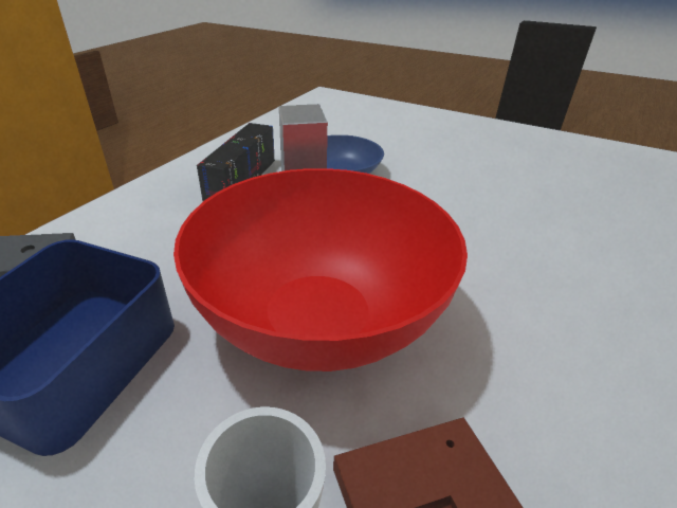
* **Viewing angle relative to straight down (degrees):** 53 degrees
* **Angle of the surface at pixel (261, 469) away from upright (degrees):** 8 degrees
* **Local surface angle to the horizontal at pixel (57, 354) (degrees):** 0 degrees
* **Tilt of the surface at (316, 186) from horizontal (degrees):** 78 degrees
